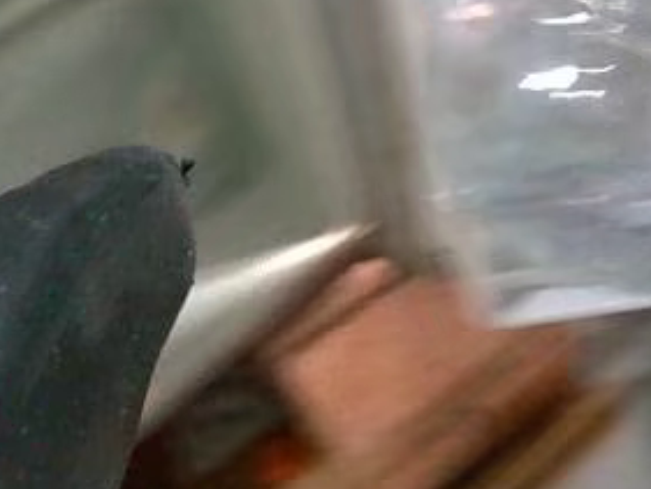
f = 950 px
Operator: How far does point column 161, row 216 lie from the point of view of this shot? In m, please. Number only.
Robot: 0.094
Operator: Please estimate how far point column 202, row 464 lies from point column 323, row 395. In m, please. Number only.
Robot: 0.249
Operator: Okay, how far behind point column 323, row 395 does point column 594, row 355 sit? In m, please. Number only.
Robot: 0.204
